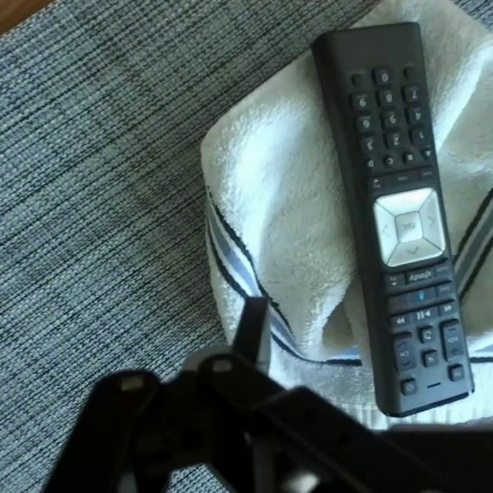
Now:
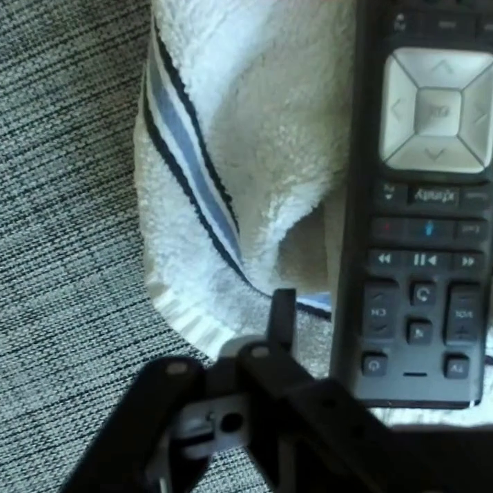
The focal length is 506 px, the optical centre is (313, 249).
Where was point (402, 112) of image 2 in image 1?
[389, 232]
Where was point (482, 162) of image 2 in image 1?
[440, 248]
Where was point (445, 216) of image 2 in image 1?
[428, 285]
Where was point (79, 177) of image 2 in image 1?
[156, 317]
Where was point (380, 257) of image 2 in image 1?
[398, 321]
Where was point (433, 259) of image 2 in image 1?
[428, 312]
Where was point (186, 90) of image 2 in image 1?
[242, 242]
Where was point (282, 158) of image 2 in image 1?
[315, 273]
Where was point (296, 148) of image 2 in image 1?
[323, 265]
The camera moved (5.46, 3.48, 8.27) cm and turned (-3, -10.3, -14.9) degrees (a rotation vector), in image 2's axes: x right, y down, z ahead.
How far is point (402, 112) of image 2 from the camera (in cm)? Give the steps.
In image 1: (389, 232)
Lens distortion: small
Corrected for the turn = (389, 232) rotated by (3, 10.3, 14.9) degrees = (490, 238)
Shift in y = 238 − 112 = 126 px
Pixels from centre = 238 − 249 = -11 px
Depth = (focal length × move down − pixels from centre × move ahead) ÷ shift = (506 × 3.48 − (-11) × 8.27) ÷ 126 = (1760.88 − (-90.97)) ÷ 126 = 1851.85 ÷ 126 = 14.7 cm
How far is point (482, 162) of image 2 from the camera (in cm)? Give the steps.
In image 1: (440, 248)
Lens distortion: small
Corrected for the turn = (440, 248) rotated by (3, 10.3, 14.9) degrees = (540, 268)
Shift in y = 268 − 162 = 106 px
Pixels from centre = 268 − 249 = 19 px
Depth = (focal length × move down − pixels from centre × move ahead) ÷ shift = (506 × 3.48 − 19 × 8.27) ÷ 106 = (1760.88 − 157.13) ÷ 106 = 1603.75 ÷ 106 = 15.1 cm
